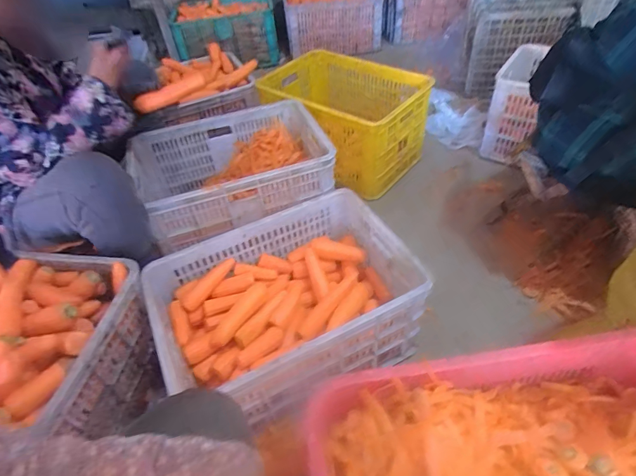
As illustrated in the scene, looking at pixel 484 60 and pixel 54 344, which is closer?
pixel 54 344

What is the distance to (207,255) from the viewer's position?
91.2cm

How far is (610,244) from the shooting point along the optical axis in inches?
44.05

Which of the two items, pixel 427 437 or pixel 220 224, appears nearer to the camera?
pixel 427 437

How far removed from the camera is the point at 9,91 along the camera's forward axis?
0.936 m

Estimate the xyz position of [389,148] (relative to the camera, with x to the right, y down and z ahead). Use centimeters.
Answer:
(23.3, -29.3, 126.9)

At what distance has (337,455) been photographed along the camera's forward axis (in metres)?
0.588

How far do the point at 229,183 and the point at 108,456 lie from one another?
0.767 metres

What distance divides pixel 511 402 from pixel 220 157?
3.787 ft

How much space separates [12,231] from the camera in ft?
3.340

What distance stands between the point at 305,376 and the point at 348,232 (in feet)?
1.353

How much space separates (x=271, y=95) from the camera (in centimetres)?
154.6

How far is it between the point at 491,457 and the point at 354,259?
0.514 m

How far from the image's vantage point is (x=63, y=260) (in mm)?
903

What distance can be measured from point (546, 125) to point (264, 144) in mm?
812

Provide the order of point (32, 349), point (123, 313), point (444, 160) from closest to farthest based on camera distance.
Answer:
point (32, 349)
point (123, 313)
point (444, 160)

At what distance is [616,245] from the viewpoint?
1.110 metres

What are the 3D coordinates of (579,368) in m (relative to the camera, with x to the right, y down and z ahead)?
(0.442, 0.220, 0.657)

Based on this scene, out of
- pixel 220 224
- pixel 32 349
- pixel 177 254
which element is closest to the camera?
pixel 32 349

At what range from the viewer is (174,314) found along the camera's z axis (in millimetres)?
873

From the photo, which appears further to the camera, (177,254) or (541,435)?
(177,254)

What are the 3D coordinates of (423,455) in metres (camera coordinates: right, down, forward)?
(0.155, 0.320, 0.572)

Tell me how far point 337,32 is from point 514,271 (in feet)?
5.722
